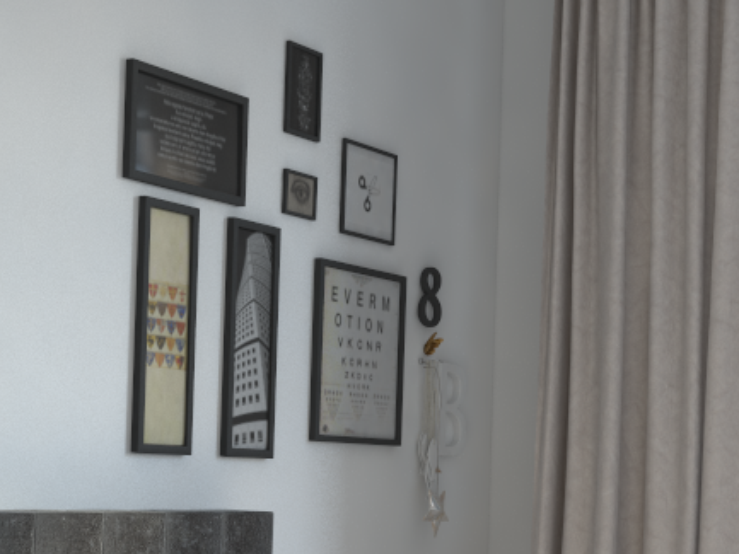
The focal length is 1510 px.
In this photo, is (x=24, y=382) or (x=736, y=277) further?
(x=736, y=277)

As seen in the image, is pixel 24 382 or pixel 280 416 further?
pixel 280 416

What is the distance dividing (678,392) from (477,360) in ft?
2.08

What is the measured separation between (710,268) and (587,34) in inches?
25.8

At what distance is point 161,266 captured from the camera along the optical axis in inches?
118

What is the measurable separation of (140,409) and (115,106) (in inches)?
23.1

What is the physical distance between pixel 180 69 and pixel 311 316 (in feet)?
2.17

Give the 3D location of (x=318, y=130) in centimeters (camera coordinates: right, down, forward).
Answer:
(-12, -33, 347)

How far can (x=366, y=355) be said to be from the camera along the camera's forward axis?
11.8 feet

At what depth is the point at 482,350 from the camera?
4082 millimetres

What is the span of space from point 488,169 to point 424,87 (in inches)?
14.5

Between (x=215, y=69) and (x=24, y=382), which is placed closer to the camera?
(x=24, y=382)

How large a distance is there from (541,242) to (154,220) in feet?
4.64

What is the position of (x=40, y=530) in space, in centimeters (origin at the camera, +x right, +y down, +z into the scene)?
(-55, 42, 247)

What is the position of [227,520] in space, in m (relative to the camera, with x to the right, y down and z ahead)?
(-0.27, 0.47, 2.89)

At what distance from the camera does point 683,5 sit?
148 inches

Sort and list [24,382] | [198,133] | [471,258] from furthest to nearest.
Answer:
[471,258]
[198,133]
[24,382]

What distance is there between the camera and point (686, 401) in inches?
140

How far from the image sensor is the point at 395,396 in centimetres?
370

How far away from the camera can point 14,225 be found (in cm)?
268

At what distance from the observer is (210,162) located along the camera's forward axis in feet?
10.3

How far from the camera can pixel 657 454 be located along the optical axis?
3573 millimetres

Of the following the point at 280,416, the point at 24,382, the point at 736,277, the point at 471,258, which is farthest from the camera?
the point at 471,258
